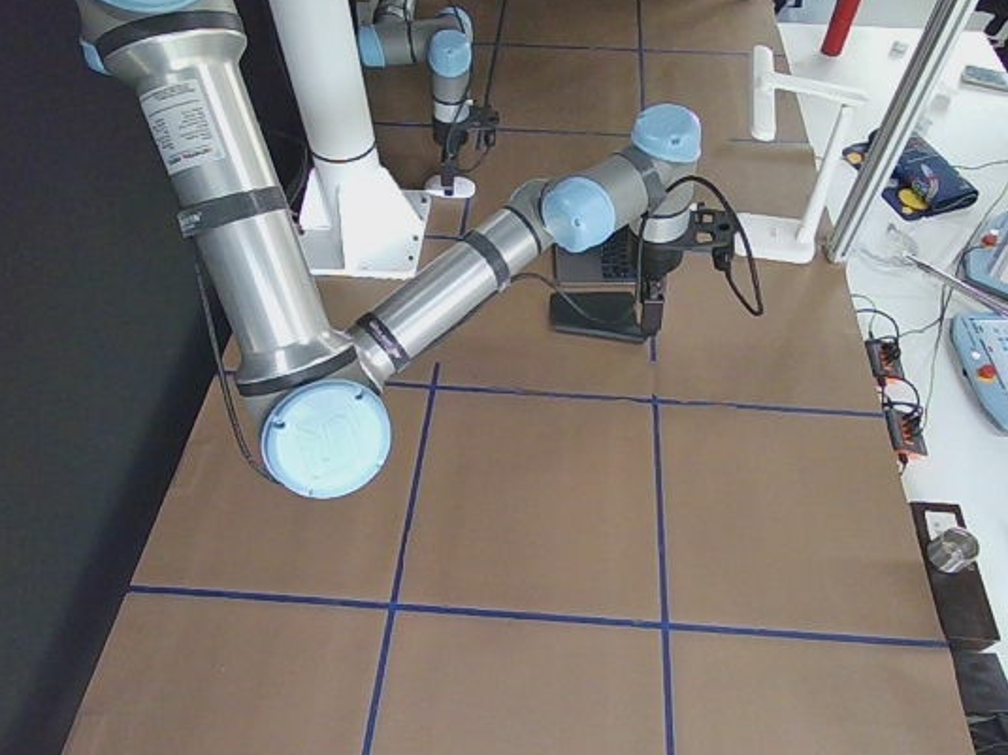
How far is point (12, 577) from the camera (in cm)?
92.5
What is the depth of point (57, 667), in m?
1.039
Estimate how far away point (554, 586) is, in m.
1.041
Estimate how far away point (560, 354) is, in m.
1.299
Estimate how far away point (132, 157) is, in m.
1.096
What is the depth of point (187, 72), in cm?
55.5
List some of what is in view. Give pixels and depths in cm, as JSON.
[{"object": "aluminium frame post", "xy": [954, 2], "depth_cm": 102.1}, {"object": "red cylinder bottle", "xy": [848, 2], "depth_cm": 200.9}, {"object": "small metal cup", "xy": [954, 548], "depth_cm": 108.2}, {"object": "blue space pattern pouch", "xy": [922, 183], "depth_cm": 171.5}, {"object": "metal reacher grabber stick", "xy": [897, 247], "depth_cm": 161.8}]
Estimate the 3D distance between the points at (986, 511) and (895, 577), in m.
0.320
